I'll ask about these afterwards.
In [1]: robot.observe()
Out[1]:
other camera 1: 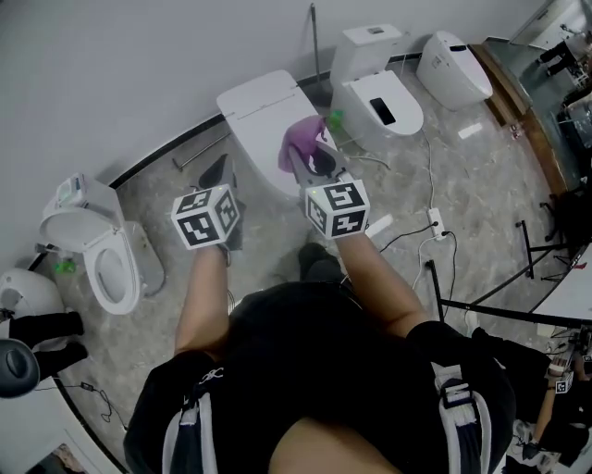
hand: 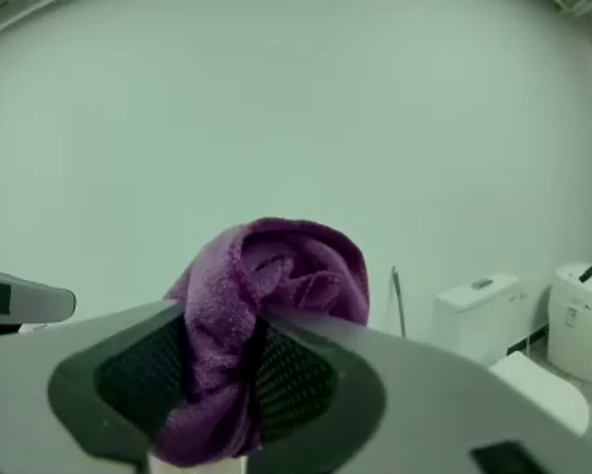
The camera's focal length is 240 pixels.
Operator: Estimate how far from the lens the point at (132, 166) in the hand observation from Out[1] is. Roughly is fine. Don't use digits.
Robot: Eighty-seven centimetres
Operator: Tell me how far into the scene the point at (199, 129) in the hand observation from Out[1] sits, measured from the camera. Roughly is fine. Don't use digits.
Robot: Ninety-one centimetres
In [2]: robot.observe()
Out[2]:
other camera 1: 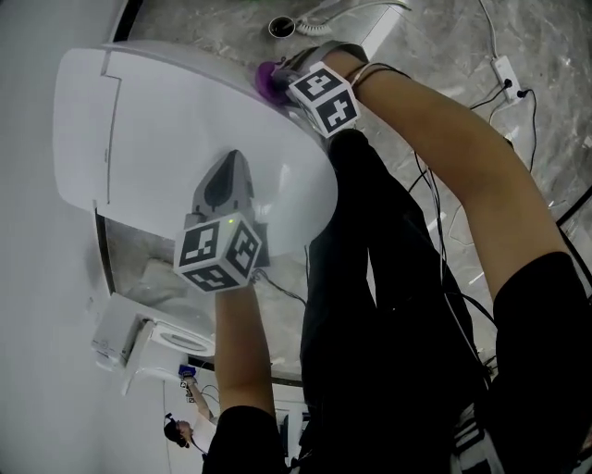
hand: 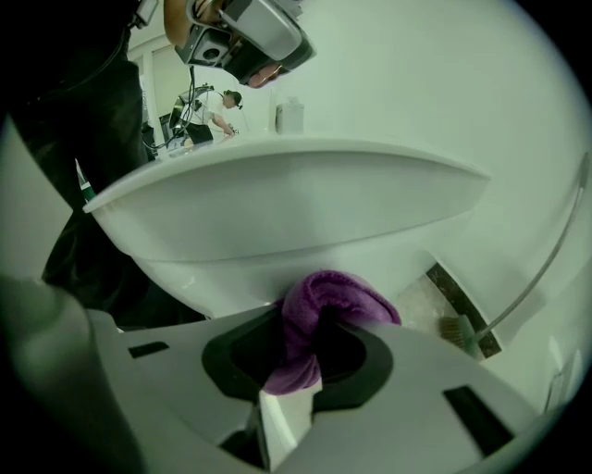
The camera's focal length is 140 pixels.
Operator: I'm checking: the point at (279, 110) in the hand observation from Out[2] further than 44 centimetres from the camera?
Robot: Yes
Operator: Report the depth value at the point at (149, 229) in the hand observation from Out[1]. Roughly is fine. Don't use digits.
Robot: Ninety-two centimetres
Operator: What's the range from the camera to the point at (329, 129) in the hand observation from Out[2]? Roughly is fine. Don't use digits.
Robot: Ninety-nine centimetres
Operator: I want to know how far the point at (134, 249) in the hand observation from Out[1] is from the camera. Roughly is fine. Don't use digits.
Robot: Ninety-two centimetres
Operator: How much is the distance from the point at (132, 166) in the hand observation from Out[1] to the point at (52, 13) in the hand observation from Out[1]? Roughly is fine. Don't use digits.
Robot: One hundred thirty-four centimetres
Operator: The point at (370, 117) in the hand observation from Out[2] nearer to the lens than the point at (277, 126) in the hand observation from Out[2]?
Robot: Yes
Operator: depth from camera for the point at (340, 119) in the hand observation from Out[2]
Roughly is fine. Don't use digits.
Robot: Eighty-four centimetres
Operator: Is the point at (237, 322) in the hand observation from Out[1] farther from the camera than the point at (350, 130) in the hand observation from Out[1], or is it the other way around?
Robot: The point at (350, 130) in the hand observation from Out[1]
